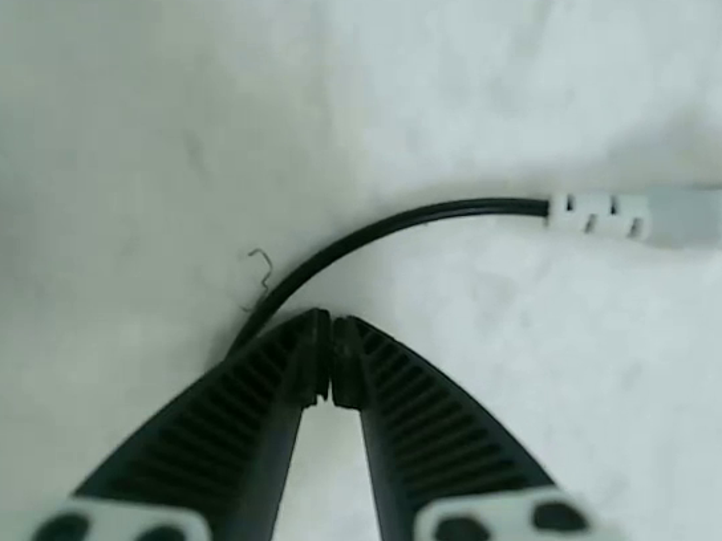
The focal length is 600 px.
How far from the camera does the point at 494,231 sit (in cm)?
11.9

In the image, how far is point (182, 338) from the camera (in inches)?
4.97

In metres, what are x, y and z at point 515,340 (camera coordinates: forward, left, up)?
(0.126, -0.033, -0.015)

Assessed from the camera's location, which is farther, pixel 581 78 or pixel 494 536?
pixel 581 78

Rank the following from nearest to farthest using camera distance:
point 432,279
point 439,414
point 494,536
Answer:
point 494,536 → point 439,414 → point 432,279

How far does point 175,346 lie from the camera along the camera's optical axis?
0.127 meters

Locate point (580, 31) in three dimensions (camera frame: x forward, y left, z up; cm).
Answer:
(10.8, -4.0, 4.4)

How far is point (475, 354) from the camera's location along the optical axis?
0.417 ft

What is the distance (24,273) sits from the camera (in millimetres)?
122

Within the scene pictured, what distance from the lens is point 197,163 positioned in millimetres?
116

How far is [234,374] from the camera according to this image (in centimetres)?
10.4

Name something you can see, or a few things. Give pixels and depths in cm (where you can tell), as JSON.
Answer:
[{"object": "white plug", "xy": [685, 219], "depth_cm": 10.2}, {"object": "black cable", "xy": [380, 232]}]

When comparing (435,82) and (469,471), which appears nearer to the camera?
(469,471)

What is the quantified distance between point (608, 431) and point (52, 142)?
12.9 centimetres

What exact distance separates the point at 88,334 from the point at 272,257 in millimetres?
42

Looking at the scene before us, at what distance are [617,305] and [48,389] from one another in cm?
12.1

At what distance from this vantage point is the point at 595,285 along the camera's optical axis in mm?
122
